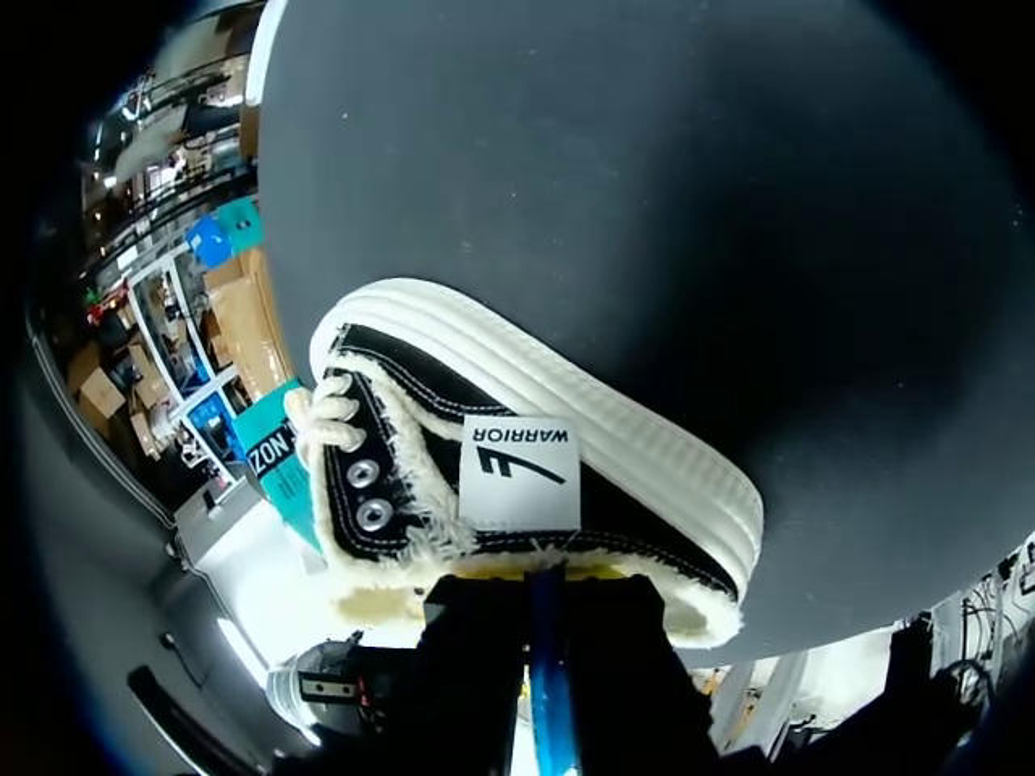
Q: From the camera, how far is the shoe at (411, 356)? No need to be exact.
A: Around 13 centimeters.
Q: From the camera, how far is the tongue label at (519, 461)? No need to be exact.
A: Around 10 centimeters.
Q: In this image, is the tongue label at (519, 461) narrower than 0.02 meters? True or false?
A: false
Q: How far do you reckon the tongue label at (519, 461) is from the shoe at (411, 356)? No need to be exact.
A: 6 centimeters or so.
